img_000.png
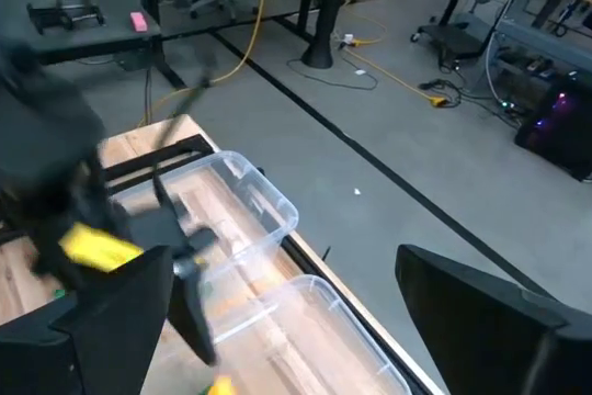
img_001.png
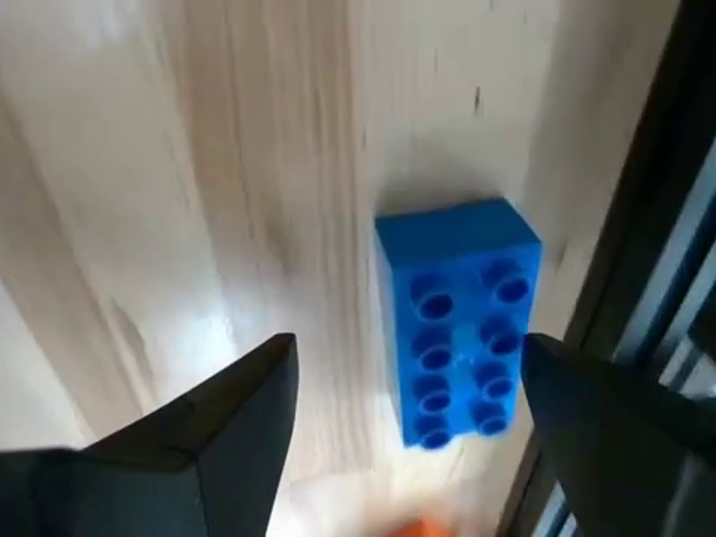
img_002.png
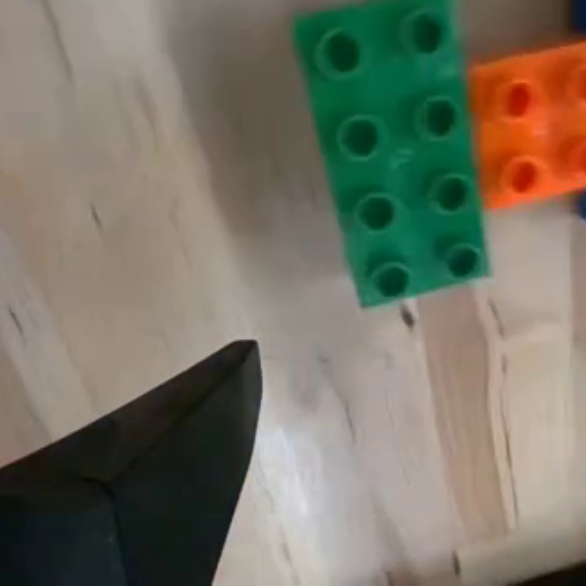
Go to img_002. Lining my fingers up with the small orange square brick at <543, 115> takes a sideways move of 25 mm right.
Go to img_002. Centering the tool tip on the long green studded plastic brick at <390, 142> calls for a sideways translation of 8 mm left.
